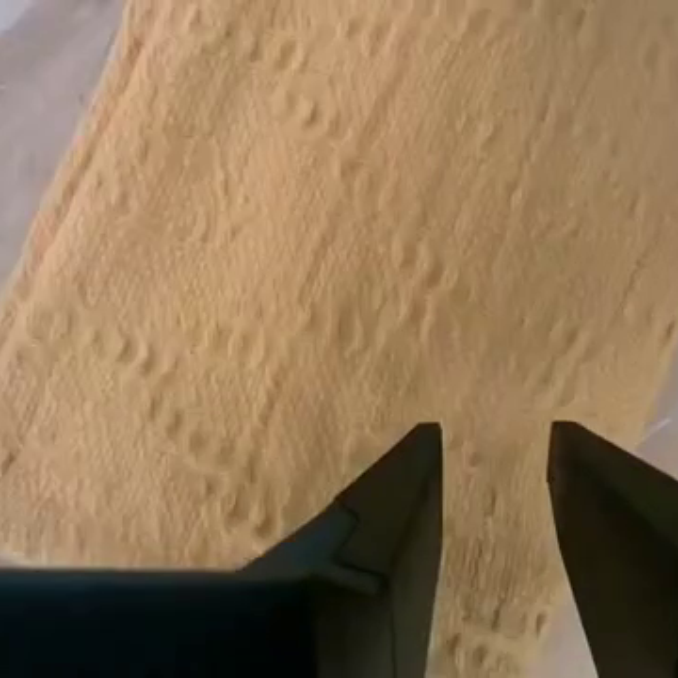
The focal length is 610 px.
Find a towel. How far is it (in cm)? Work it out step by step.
Position in the image: (388, 198)
Edge pixels: (72, 147), (659, 382)
Span in pixels = sqrt((659 - 72)^2 + (382 - 147)^2) = 632 px
Physical span: about 16.7 cm
Depth = focal length * physical span / span in pixels = 610 * 16.7 / 632 = 16.1 cm
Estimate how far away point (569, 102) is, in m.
0.156
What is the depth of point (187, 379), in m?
0.165
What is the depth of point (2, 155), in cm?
16.3
